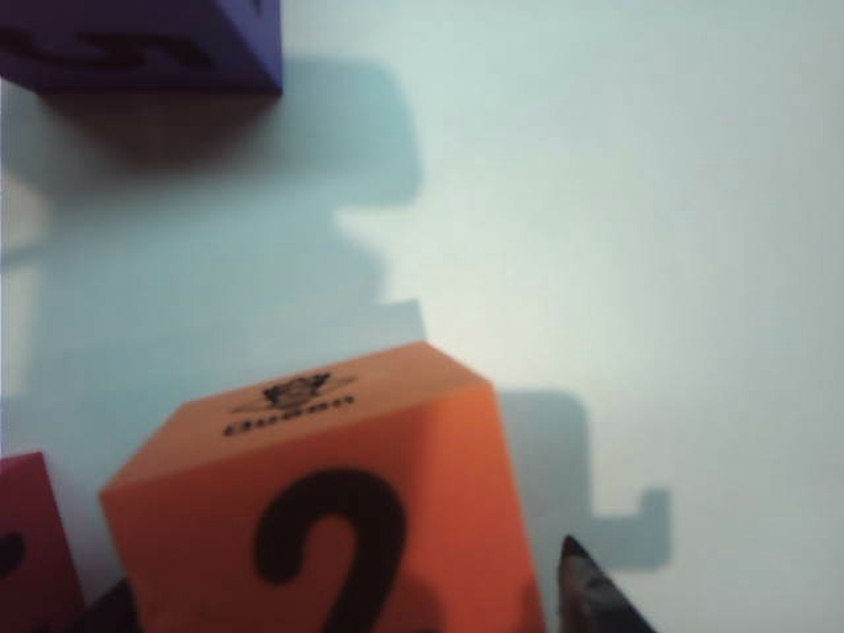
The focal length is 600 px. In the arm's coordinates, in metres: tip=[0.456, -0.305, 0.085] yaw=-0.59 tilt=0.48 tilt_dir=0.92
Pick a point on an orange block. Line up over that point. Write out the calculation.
Orange block: pixel (338, 497)
Going straight down, the gripper lands at: (374, 557)
Offset right in the image ≈ -0.004 m
Offset up in the image ≈ 0.017 m
Image right, in the arm's axes = (cos(yaw), sin(yaw)) = (cos(-0.59), sin(-0.59)) = (0.831, -0.556)
Image up, in the arm's axes = (-sin(yaw), cos(yaw)) = (0.556, 0.831)
Move = offset right * image right + offset up * image up = -0.004 * (0.831, -0.556) + 0.017 * (0.556, 0.831) = (0.006, 0.016) m
New position = tip + move = (0.456, -0.305) + (0.006, 0.016) = (0.462, -0.289) m
Distance to move = sqrt(0.006^2 + 0.016^2) = 0.017 m
Lined up to begin with (within 0.02 m)? 0.017 < 0.02, so yes
